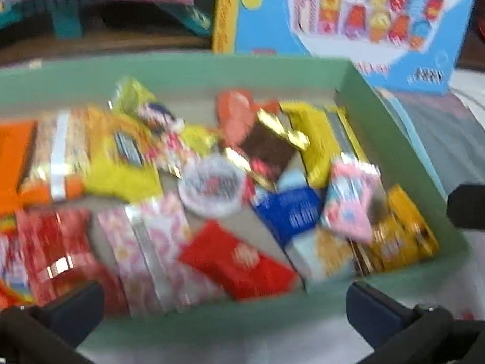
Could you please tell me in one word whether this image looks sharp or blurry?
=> Blurry
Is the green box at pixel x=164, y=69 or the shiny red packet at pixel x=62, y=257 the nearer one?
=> Looks like the shiny red packet.
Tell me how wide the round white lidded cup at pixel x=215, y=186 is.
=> Close to 5.0 cm.
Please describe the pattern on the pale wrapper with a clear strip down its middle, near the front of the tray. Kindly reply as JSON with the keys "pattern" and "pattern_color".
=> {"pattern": "spots", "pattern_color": "pink"}
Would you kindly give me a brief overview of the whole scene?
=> A shallow green tray holds an assortment of small, colourful wrapped items that look like sweets and snacks. Behind it stands a light blue box or card with a yellow edge and pictures on it. Dark gripper parts show along the bottom and right edges of the view.
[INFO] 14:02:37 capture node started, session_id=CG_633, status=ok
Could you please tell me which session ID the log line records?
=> The session ID recorded is CG_633.
